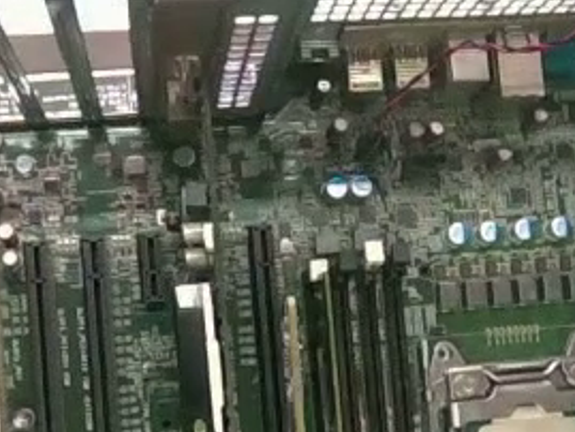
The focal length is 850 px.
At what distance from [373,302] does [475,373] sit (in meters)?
0.05

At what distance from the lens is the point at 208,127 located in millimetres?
256

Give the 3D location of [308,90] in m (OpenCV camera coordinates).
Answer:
(0.008, -0.047, 0.331)

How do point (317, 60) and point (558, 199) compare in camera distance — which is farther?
point (558, 199)

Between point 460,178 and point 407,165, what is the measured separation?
0.02m

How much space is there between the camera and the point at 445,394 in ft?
1.04

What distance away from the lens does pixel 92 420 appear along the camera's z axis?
0.29 meters

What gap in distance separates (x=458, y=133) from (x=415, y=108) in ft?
0.07

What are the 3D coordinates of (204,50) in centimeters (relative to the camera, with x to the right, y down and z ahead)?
(-2.5, -4.8, 25.4)

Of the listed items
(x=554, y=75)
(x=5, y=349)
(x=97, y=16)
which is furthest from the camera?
(x=554, y=75)

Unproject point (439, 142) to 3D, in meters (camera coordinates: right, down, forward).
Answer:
(0.059, -0.028, 0.336)

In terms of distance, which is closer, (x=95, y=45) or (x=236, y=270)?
(x=95, y=45)

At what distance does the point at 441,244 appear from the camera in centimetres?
33.0

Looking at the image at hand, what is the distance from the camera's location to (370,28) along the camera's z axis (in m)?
0.30

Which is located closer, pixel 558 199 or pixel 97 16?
pixel 97 16

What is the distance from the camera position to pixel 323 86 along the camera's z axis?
1.059 feet

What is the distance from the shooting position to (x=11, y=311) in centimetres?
30.2

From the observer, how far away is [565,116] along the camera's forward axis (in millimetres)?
346

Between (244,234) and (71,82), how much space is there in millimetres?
85

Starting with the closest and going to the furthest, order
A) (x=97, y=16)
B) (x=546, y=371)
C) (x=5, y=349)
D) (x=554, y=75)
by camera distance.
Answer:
(x=97, y=16) → (x=5, y=349) → (x=546, y=371) → (x=554, y=75)

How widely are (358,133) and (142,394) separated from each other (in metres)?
0.13

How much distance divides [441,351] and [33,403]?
0.502 feet

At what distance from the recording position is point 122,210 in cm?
31.6
